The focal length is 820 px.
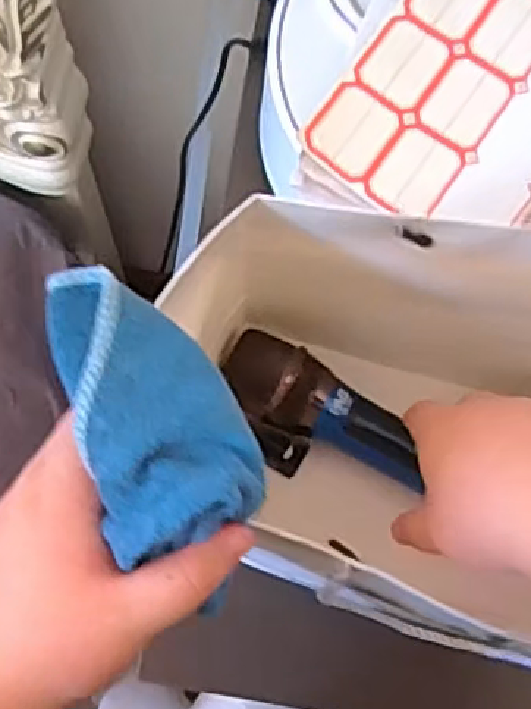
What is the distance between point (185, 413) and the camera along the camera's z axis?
0.856 ft

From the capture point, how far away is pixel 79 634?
0.849ft

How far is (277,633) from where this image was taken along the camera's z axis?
495 millimetres

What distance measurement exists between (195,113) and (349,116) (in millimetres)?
283

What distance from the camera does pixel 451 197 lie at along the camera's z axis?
0.447 metres

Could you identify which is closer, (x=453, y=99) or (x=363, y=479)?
(x=453, y=99)

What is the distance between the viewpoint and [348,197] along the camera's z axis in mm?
448

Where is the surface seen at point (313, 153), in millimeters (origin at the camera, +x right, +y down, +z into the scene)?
(23, -98, 445)

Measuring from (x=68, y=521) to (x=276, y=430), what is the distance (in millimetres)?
234

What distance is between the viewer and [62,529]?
10.74 inches

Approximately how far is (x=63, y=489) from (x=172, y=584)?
0.167 ft

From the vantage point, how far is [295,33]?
0.494 meters

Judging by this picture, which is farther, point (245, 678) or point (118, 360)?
point (245, 678)

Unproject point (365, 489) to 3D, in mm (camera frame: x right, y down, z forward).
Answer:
(64, 86, 516)

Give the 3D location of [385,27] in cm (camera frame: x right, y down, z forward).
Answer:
(6.2, -16.7, 47.8)

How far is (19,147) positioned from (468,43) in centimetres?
37.8

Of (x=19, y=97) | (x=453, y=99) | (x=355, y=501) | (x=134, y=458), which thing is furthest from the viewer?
(x=19, y=97)

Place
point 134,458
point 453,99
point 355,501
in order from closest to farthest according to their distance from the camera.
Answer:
point 134,458, point 453,99, point 355,501

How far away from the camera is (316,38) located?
1.610 feet

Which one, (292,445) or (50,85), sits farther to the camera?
(50,85)

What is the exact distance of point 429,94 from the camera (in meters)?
0.467

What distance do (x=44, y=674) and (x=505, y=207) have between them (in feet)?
1.053

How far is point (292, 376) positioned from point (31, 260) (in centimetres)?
37.9
